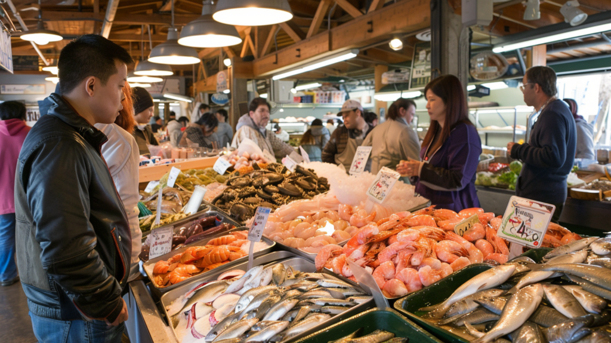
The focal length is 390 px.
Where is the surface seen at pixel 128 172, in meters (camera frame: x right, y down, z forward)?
(-0.95, 0.01, 2.08)

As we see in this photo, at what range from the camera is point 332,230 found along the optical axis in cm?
264

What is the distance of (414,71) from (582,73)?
17.5 feet

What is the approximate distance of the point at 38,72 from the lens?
59.6 ft

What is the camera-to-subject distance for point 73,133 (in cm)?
150

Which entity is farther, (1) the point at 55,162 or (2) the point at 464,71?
(2) the point at 464,71

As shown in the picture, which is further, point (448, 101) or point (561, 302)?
point (448, 101)

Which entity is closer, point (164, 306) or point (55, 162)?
point (55, 162)

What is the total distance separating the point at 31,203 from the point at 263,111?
173 inches

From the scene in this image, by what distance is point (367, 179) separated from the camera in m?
3.15

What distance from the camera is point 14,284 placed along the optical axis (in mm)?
4875

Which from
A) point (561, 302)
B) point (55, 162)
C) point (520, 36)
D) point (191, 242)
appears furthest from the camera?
point (520, 36)

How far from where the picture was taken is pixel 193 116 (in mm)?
11906

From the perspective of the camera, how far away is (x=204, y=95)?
50.8ft

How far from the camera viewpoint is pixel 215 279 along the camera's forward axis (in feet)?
6.97

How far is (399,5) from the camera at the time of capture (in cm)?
527

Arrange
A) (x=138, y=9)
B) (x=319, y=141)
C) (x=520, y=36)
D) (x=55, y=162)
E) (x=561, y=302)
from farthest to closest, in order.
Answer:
1. (x=138, y=9)
2. (x=319, y=141)
3. (x=520, y=36)
4. (x=55, y=162)
5. (x=561, y=302)

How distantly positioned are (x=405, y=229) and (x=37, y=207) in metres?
1.61

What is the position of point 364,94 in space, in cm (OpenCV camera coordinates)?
(251, -331, 1653)

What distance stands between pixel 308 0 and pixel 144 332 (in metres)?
8.19

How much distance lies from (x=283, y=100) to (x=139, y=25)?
20.1 ft

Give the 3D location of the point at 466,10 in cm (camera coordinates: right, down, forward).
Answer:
(168, -168, 403)

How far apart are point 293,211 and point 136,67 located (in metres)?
5.65
